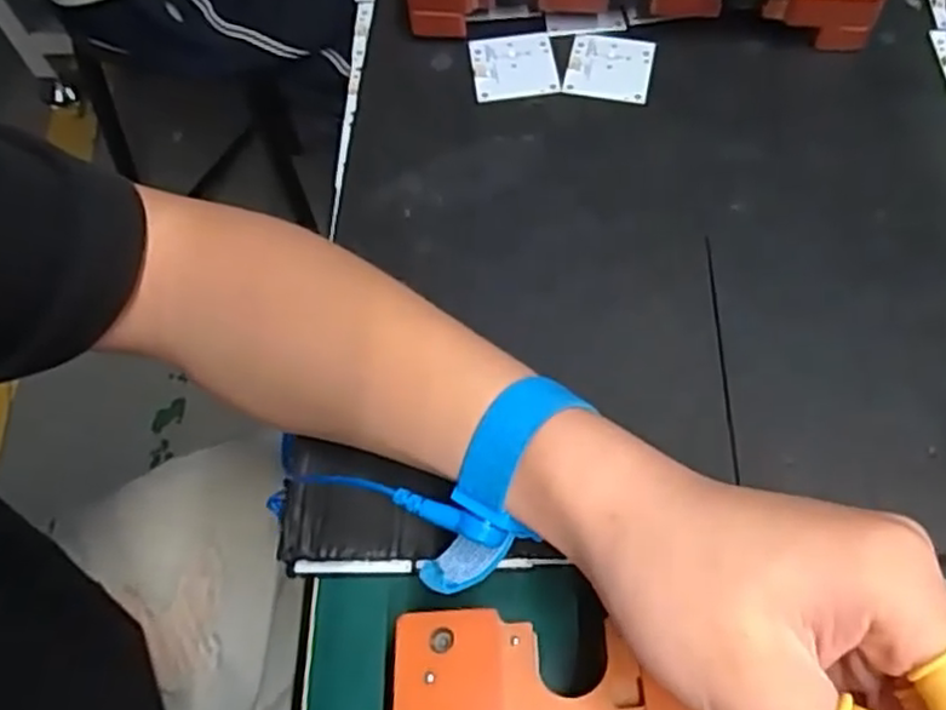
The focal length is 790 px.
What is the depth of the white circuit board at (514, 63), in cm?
42.4
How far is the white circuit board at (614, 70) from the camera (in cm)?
42.5
